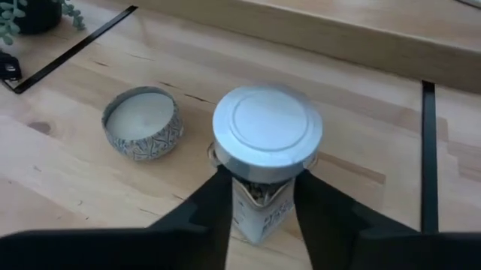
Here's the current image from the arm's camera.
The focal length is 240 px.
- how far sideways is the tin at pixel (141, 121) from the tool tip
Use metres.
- Left 0.091 metres
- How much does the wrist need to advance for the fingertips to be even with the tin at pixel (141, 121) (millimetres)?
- ~89 millimetres
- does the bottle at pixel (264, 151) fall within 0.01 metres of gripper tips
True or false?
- False
